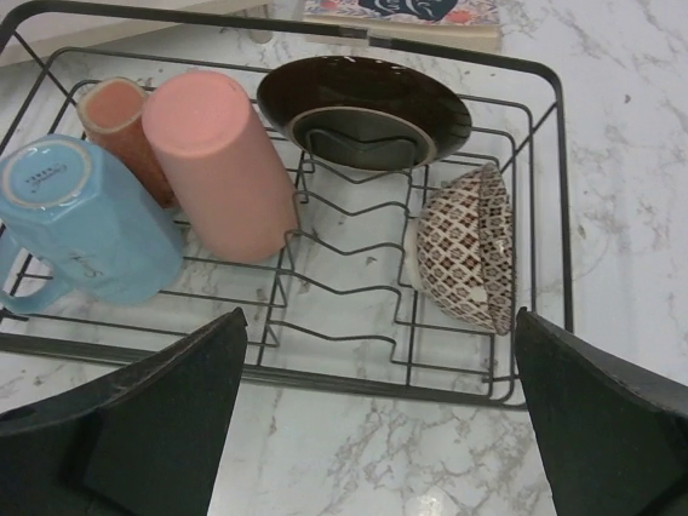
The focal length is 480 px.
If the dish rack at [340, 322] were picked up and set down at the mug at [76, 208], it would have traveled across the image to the left.
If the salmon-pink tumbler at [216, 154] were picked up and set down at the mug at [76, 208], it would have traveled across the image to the left.
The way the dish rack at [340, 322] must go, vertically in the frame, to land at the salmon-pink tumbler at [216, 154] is up.
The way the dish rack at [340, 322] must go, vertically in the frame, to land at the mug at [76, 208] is up.
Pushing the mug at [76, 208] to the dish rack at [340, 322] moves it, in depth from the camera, farther
